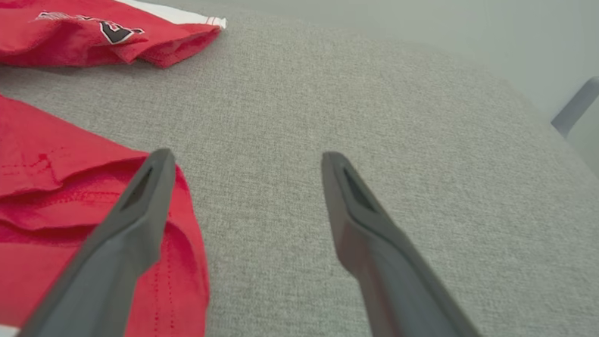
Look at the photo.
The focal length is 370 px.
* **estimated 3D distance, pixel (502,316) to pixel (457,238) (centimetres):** 4.0
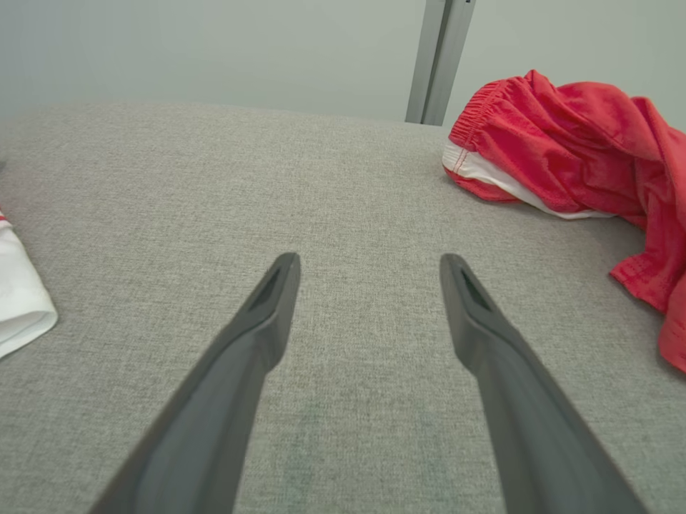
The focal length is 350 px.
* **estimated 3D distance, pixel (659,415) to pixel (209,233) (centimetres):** 25.6
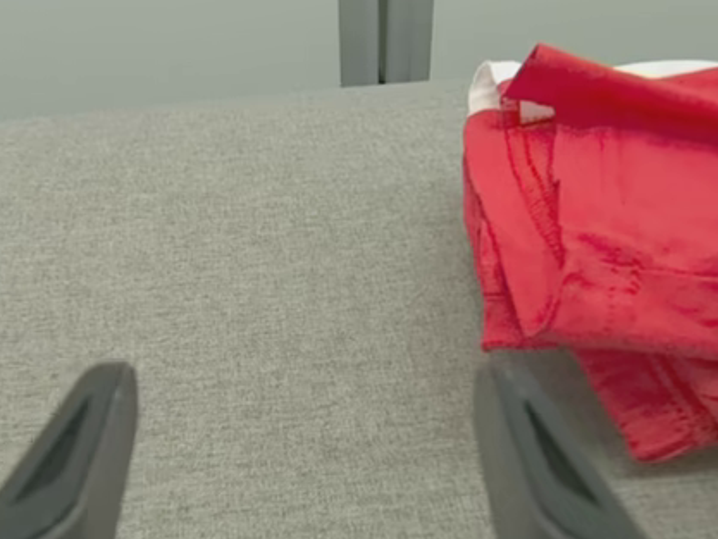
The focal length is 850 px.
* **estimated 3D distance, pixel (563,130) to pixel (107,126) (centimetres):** 22.3
